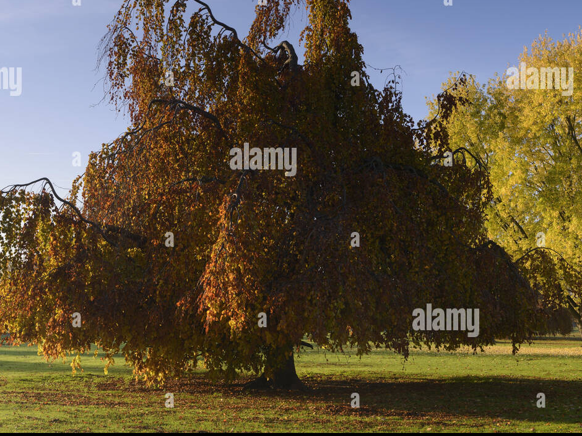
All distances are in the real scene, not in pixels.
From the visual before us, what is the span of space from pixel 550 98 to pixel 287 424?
2415 centimetres

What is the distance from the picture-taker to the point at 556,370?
2060cm

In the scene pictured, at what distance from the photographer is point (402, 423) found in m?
10.5

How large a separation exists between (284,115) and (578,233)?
19.6 metres

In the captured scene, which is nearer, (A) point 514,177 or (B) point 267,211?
(B) point 267,211

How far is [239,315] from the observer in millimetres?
10022

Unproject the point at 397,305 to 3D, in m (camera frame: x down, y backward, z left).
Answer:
(1.61, -11.34, -1.95)

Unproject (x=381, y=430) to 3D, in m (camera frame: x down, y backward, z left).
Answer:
(3.35, -9.81, -1.42)

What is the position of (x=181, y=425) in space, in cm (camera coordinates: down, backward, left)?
(343, -1014, 183)

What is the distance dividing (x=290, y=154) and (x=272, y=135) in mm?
577

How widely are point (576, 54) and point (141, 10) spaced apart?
23415mm

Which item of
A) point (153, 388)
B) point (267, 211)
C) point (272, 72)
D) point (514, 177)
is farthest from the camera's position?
point (514, 177)

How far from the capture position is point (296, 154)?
467 inches

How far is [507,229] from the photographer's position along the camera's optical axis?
30.8 metres

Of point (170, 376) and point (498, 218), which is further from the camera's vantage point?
point (498, 218)

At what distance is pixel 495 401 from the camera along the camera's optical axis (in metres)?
13.3

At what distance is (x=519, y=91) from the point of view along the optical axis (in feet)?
105

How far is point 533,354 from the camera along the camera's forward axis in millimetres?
29325

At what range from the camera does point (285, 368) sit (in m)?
15.4

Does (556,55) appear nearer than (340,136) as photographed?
No

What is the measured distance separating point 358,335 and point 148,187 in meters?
5.40

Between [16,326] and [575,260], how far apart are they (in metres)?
23.7

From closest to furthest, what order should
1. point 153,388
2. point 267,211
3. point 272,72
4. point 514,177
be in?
point 267,211 → point 272,72 → point 153,388 → point 514,177
